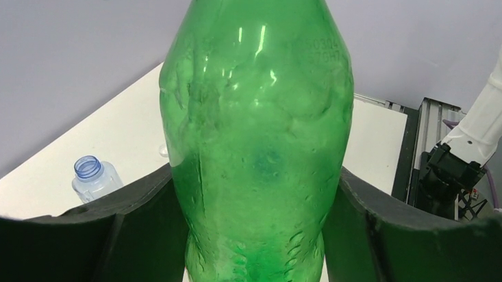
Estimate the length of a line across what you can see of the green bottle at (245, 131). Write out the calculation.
Real size: about 5.6 cm
Endpoints: (164, 131), (349, 131)
Size in pixels = 349 - 164 = 185 px
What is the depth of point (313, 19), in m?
0.075
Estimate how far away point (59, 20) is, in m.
0.582
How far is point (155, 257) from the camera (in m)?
0.091
